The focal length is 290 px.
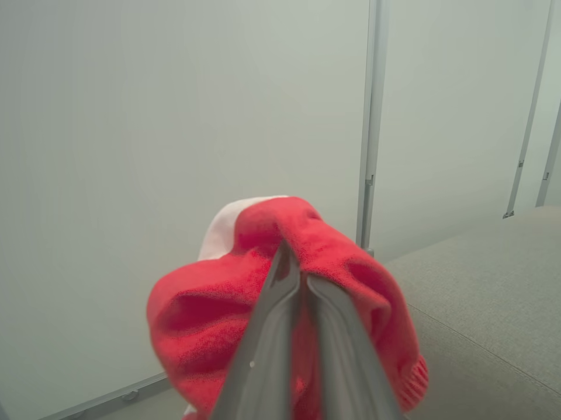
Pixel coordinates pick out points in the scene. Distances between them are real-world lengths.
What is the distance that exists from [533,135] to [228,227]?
5.612ft

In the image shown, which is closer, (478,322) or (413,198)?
(478,322)

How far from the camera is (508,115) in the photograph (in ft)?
3.781

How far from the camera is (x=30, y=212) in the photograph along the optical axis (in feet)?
1.689

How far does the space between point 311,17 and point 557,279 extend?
0.767 metres

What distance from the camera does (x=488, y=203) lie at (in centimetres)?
127.8

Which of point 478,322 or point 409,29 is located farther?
point 409,29

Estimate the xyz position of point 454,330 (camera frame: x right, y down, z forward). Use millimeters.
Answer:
(287, 199, 433)

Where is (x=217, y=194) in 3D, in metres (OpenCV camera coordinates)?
(-0.141, -0.035, 0.670)

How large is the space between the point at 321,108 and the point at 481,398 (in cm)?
68.7

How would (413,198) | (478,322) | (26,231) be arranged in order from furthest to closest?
(413,198) → (26,231) → (478,322)

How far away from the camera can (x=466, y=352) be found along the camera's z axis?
1.329ft

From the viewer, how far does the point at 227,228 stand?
0.117 metres

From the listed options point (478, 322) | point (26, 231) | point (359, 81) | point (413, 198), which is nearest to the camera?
point (478, 322)

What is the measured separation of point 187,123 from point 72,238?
306 mm

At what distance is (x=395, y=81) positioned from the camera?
83.7cm

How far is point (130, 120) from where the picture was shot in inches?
21.86

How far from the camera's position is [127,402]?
721 millimetres

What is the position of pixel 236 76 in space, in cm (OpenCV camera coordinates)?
(-9.2, -28.4, 62.5)

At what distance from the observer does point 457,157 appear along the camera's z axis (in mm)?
1065

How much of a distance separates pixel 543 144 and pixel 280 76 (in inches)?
54.41

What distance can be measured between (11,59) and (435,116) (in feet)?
3.534

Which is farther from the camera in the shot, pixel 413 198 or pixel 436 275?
pixel 413 198
